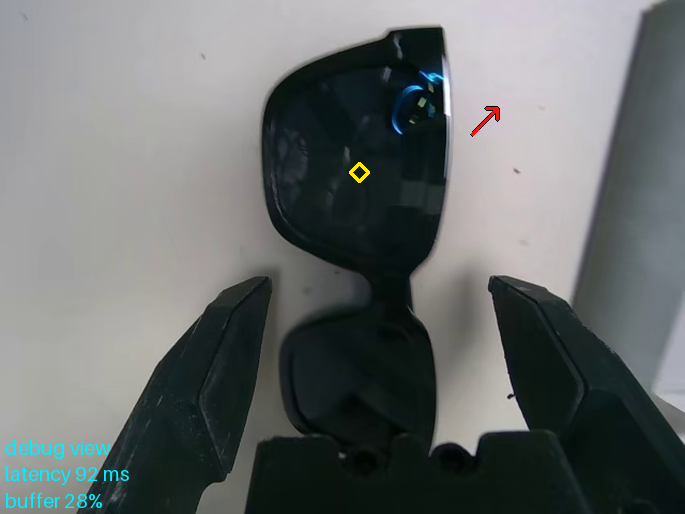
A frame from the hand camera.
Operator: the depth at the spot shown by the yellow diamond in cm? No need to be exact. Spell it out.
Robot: Eleven centimetres
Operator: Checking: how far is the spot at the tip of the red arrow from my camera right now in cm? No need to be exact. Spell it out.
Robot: Thirteen centimetres
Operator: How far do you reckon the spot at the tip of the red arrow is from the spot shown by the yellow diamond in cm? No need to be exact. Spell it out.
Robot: Six centimetres
